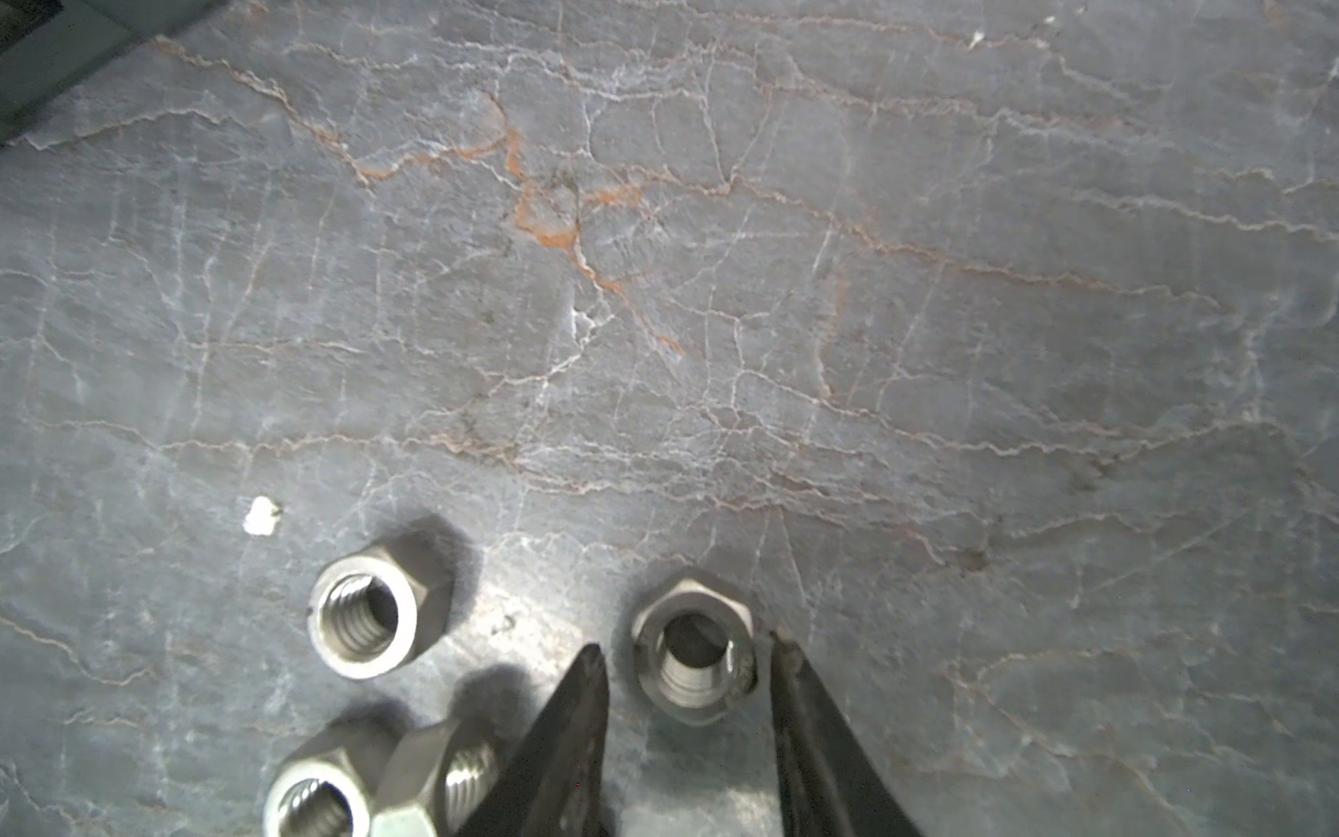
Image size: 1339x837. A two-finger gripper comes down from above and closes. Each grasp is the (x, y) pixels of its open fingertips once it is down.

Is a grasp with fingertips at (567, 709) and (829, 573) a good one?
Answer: Yes

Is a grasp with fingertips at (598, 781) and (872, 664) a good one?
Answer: No

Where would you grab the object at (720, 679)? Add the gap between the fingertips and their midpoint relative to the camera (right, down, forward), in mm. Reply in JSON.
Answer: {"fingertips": [[585, 628], [810, 663]], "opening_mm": 48, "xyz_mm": [2, 49, 101]}

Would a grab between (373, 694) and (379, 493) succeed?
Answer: Yes

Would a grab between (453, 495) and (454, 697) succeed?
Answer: No

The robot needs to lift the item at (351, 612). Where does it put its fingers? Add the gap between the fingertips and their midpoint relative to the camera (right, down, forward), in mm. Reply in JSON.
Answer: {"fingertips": [[267, 603], [522, 582]], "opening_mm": 60, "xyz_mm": [-66, 40, 106]}

